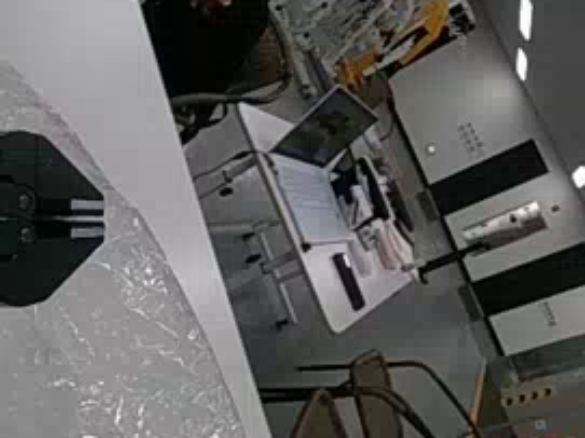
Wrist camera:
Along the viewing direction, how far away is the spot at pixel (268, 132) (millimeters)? Close to 1204 millimeters.
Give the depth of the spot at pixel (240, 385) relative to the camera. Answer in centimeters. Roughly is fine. It's roughly 49 centimeters from the lens.
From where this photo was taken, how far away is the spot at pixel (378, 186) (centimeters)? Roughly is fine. It's about 150 centimeters away.
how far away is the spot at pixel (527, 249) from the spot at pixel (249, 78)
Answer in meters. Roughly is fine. 9.00 meters
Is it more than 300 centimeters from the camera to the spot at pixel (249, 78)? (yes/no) no
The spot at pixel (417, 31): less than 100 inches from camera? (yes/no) no
